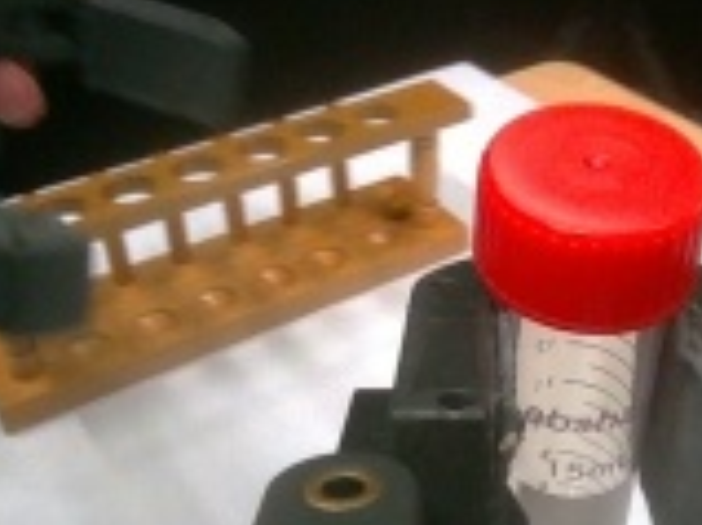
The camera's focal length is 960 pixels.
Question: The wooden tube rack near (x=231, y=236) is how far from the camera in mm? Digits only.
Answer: 499

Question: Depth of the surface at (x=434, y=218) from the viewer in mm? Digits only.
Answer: 506

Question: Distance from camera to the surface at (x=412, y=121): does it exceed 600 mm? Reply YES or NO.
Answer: NO

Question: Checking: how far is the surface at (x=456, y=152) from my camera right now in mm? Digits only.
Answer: 595

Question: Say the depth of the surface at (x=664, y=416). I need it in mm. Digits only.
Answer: 86

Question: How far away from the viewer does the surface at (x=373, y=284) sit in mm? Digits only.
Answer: 486

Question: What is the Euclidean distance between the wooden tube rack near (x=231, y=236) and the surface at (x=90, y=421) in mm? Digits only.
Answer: 122

